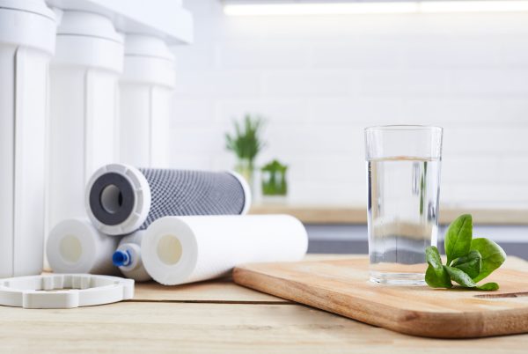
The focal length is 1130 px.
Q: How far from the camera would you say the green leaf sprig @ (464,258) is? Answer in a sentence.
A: The distance between the lens and the green leaf sprig @ (464,258) is 97.8 cm.
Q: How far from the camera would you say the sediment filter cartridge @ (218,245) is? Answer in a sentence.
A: The distance between the lens and the sediment filter cartridge @ (218,245) is 112.0 cm.
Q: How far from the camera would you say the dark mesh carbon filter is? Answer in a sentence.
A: The distance between the lens and the dark mesh carbon filter is 117.2 cm.
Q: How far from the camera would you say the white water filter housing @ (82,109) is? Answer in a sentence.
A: The distance between the lens and the white water filter housing @ (82,109) is 127.0 cm.
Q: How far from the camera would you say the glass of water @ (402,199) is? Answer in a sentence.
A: The distance between the lens and the glass of water @ (402,199) is 100.9 cm.
